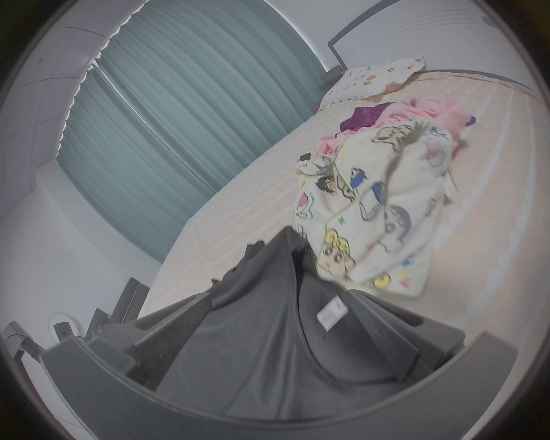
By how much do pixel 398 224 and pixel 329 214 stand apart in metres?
0.070

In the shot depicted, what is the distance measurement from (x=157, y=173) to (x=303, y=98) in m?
1.732

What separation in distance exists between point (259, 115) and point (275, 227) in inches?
53.46

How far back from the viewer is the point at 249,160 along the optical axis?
1412 mm

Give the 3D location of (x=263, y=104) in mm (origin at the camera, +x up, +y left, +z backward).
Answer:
(1080, 105, -1164)

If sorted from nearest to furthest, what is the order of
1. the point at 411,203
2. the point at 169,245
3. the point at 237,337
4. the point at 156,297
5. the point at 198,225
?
the point at 411,203 < the point at 237,337 < the point at 156,297 < the point at 198,225 < the point at 169,245

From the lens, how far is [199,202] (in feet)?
5.200

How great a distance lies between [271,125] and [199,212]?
104.7 cm

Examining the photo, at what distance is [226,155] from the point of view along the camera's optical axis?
1.356m

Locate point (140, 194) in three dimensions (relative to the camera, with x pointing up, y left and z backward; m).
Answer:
(0.312, 1.652, -1.417)

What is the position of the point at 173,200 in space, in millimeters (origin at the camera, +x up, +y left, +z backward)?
(232, 1198, -1533)

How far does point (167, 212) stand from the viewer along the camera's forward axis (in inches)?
63.11

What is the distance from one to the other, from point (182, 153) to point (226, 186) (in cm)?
70.3

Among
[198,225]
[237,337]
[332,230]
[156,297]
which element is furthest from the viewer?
[198,225]

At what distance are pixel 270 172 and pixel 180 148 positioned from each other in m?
1.235

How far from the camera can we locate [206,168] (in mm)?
1390

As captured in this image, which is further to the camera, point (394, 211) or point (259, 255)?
point (259, 255)

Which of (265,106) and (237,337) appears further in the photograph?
(265,106)

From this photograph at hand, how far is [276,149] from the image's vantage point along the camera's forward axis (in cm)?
87.3

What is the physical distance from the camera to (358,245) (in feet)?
0.374

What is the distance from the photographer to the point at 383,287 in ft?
0.374

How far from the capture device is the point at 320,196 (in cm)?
18.2
